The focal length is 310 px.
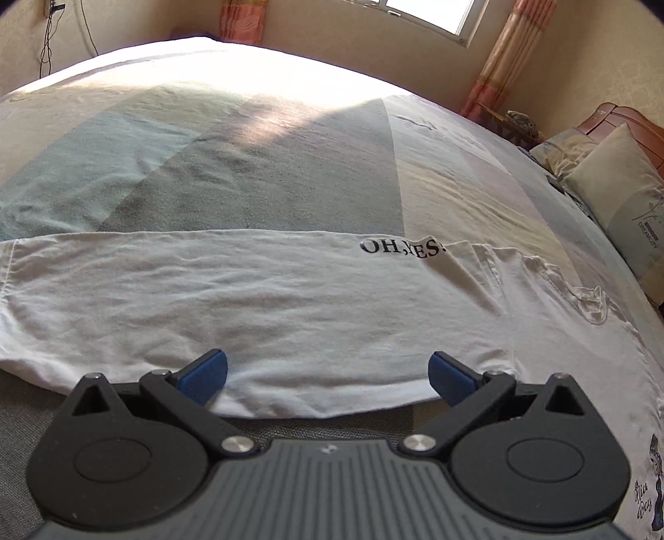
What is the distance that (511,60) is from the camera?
151.8cm

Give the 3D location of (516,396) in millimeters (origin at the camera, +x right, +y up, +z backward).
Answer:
(56, -35, -75)

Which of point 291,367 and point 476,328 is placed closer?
point 291,367

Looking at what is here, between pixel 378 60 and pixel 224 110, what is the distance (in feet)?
6.778

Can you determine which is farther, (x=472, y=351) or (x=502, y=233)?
(x=502, y=233)

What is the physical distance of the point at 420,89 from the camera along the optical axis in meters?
1.938

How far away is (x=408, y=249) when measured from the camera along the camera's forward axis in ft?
0.850

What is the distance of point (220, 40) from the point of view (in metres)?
1.642

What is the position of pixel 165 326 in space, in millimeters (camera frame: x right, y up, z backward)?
(-88, -25, -149)

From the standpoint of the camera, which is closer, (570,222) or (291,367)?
(291,367)

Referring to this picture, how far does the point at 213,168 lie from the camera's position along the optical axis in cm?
26.5

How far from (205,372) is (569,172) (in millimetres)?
1451

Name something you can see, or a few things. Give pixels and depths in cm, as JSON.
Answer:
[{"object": "bed cover", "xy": [270, 165], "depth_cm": 29.5}]

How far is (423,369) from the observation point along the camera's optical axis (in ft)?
0.581

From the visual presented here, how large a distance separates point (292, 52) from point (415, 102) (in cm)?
149.3

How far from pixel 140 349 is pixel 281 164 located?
234 mm

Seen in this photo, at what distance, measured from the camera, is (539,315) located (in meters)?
0.272

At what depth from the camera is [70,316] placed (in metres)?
0.131
